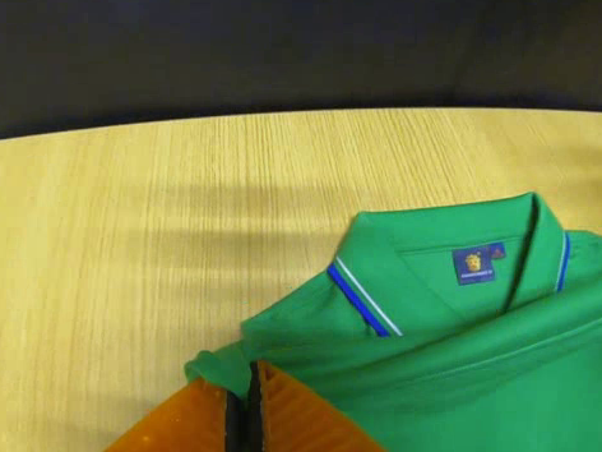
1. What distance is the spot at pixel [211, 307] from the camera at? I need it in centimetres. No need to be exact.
~23 cm
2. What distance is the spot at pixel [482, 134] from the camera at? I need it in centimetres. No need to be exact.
~31 cm
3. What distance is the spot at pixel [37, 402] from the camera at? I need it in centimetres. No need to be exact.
~18 cm
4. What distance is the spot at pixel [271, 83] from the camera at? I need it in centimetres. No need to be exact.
~28 cm
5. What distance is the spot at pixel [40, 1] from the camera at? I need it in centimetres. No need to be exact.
~18 cm
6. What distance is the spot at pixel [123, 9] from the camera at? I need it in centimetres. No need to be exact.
~21 cm
